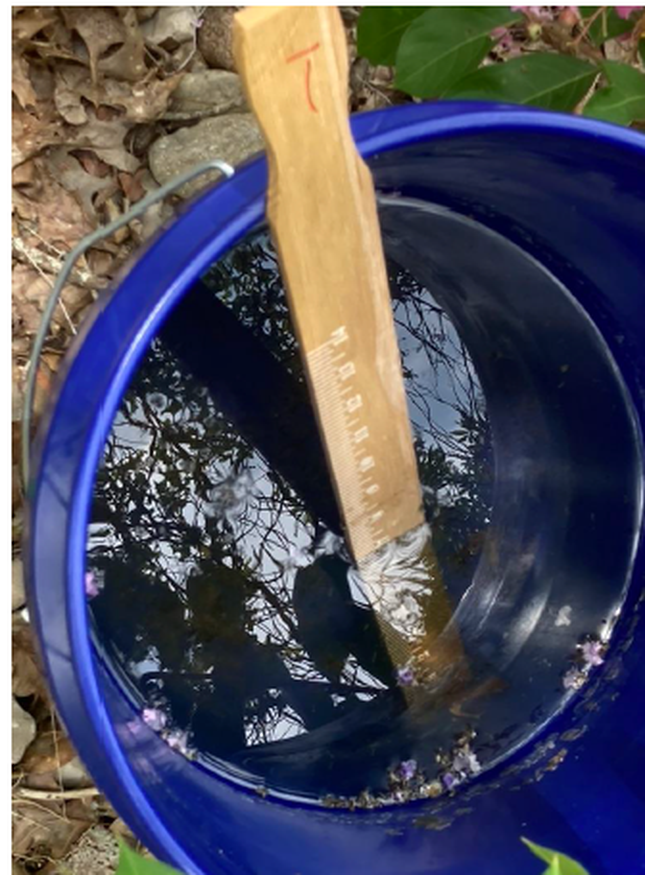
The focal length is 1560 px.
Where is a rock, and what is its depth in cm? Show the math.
Position in the image: (204, 148)
Edge pixels: (150, 169), (258, 127)
Apparent size = √((258 − 150)² + (169 − 127)²) = 116 px
Real size ≈ 5.9 cm
Distance = focal length × real size ÷ apparent size = 1560 × 5.9 ÷ 116 = 79.3 cm
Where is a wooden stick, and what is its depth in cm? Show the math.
Position in the image: (331, 263)
Edge pixels: (281, 6), (388, 540)
Apparent size = √((388 − 281)² + (540 − 6)²) = 545 px
Real size ≈ 22.3 cm
Distance = focal length × real size ÷ apparent size = 1560 × 22.3 ÷ 545 = 63.8 cm
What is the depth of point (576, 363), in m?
0.82
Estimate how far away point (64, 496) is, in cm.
59.8
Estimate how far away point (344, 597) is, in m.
0.84
